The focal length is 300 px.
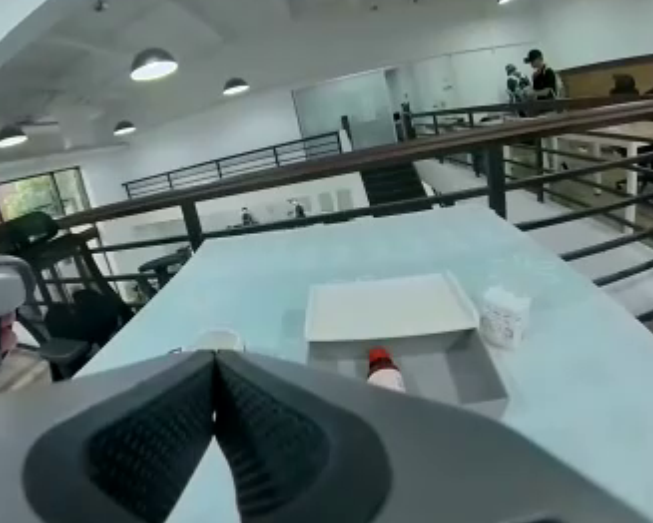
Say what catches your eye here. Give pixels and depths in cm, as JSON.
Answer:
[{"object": "bottle", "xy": [384, 370], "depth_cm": 42.8}, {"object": "box", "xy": [470, 376], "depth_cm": 43.7}]

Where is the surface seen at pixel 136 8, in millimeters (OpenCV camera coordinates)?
(-2357, -3483, 2631)

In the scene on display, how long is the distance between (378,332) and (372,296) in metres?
0.09

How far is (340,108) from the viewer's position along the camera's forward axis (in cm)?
639.5

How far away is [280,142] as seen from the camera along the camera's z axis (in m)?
6.30

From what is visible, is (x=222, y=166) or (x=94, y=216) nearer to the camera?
(x=94, y=216)

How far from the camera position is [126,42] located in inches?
128.24

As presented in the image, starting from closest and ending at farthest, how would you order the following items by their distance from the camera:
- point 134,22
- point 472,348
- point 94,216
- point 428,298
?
1. point 472,348
2. point 428,298
3. point 94,216
4. point 134,22

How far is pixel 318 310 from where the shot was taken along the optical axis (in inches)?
20.69

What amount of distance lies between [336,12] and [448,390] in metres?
7.14

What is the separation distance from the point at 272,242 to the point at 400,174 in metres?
6.00

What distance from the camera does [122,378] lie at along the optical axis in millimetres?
74

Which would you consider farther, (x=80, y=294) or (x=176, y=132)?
(x=176, y=132)

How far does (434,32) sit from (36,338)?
25.793 ft

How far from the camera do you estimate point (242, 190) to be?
1.21 metres

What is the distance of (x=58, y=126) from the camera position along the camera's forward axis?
3.36 meters

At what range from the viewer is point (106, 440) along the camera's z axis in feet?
0.19

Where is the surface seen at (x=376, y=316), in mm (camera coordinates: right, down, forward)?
(78, 85, 496)
